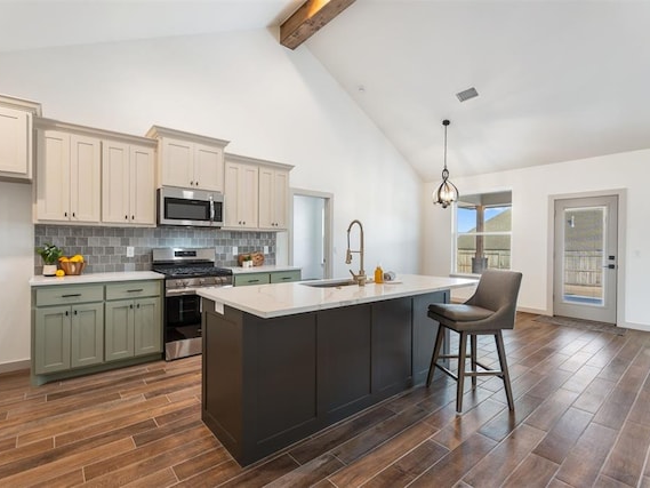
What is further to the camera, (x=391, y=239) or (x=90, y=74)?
(x=391, y=239)

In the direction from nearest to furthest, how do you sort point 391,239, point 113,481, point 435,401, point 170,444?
1. point 113,481
2. point 170,444
3. point 435,401
4. point 391,239

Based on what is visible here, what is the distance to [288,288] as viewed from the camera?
2473mm

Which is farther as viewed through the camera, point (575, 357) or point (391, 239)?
point (391, 239)

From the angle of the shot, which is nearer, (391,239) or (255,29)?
(255,29)

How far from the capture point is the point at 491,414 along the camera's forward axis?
245 cm

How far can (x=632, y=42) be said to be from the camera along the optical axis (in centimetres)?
368

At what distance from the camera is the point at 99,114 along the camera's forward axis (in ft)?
11.3

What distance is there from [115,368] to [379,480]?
8.74ft

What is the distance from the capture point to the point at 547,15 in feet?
12.0

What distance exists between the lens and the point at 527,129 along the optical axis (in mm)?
5262

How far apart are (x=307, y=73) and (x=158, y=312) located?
425cm

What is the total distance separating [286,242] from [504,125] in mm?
3861

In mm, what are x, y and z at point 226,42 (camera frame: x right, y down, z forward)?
(-1326, -2693, 4422)

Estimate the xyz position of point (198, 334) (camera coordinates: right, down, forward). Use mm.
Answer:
(-1356, 960, 3497)

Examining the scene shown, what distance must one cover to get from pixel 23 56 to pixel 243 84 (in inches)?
93.6

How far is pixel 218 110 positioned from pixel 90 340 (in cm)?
309

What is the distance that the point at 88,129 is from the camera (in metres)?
3.08

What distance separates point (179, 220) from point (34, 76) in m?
1.86

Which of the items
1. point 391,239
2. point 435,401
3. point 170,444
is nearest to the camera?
point 170,444

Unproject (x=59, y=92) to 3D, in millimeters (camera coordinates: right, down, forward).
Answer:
(-2645, -1512, 3217)

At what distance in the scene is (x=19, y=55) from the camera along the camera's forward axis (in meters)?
3.01

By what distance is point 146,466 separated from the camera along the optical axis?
5.84 feet
